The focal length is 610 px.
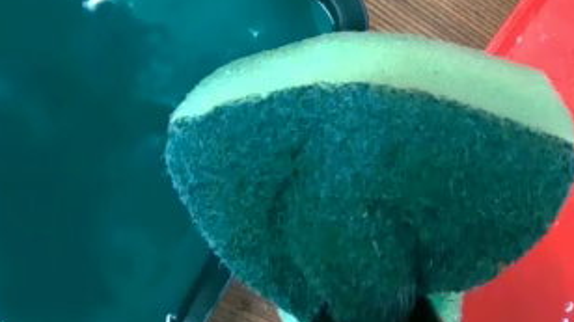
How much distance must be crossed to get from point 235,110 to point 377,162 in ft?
0.067

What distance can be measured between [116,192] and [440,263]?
199 millimetres

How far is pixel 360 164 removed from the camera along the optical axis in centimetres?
8.1

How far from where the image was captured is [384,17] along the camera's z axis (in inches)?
10.10

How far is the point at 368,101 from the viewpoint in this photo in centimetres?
7.8

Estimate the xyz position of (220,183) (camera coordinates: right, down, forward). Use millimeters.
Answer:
(-9, 3, 88)

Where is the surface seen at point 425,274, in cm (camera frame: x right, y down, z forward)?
(2.0, 1.6, 8.7)

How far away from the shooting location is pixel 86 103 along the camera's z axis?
10.13 inches

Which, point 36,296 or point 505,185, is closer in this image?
point 505,185

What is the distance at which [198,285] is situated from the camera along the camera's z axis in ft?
0.888

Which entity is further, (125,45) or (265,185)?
(125,45)

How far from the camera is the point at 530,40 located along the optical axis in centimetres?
25.6

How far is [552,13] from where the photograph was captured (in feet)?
0.835

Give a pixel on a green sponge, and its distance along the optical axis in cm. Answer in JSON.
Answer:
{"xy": [371, 179], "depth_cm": 8.1}

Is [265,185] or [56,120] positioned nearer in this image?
[265,185]

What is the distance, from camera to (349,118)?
0.259 ft

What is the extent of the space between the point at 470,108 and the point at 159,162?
0.651ft

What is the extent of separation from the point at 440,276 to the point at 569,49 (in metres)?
0.211
